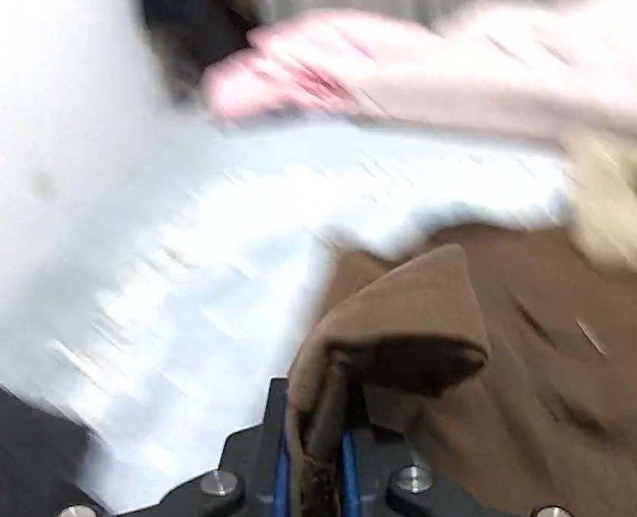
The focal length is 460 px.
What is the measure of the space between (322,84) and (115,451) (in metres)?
0.790

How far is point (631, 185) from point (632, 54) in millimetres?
438

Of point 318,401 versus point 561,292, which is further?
point 561,292

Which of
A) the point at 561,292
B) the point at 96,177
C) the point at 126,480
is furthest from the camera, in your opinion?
the point at 96,177

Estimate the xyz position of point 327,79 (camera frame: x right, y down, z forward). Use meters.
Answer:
(0.019, -0.358, 0.878)

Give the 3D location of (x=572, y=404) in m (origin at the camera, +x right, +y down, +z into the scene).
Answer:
(0.172, 0.095, 0.266)

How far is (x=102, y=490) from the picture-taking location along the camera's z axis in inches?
10.11

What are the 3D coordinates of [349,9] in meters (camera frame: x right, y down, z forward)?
(0.161, -1.276, 2.118)

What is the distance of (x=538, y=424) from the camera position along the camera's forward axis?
10.22 inches

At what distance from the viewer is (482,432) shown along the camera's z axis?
26.3cm

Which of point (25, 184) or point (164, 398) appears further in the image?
point (25, 184)

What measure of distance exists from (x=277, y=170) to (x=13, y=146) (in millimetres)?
938

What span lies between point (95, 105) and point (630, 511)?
1.752 metres

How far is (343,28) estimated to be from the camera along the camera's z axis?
47.84 inches

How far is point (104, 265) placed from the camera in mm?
475

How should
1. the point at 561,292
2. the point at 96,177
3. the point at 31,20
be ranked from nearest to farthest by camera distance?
the point at 561,292 < the point at 31,20 < the point at 96,177

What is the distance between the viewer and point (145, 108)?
1.800m

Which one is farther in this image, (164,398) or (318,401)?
(164,398)

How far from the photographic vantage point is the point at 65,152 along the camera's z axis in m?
1.328

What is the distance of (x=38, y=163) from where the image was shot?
1.202 meters

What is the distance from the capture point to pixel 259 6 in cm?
212.5

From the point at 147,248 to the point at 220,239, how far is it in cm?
8.5

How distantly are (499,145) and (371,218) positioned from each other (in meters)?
0.350
